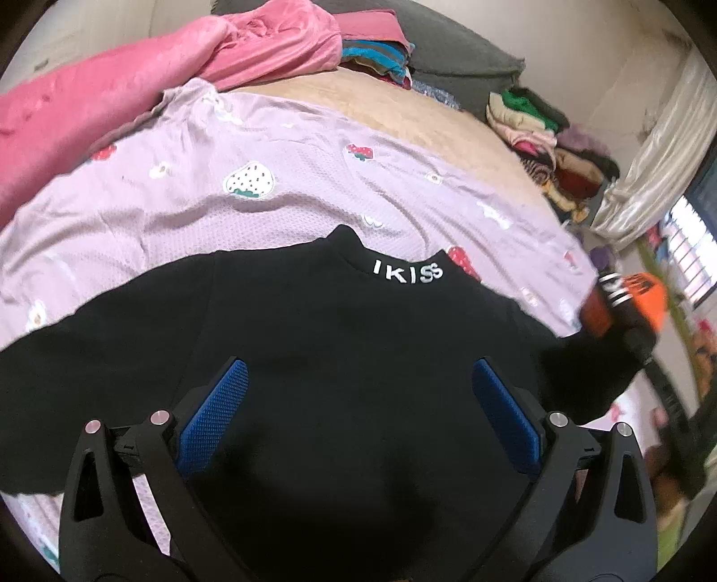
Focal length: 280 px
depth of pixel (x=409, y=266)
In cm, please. roughly 29.2 centimetres
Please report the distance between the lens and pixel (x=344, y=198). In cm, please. roughly 33.9 centimetres
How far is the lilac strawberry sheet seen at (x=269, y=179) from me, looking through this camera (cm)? roughly 29.2 centimetres
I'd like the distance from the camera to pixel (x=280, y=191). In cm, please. roughly 28.1 centimetres
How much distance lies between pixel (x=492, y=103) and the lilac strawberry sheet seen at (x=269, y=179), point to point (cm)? roughly 187.7 centimetres
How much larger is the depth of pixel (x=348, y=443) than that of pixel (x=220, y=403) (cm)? roughly 8.3 centimetres
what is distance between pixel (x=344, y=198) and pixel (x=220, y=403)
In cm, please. roughly 29.9 centimetres
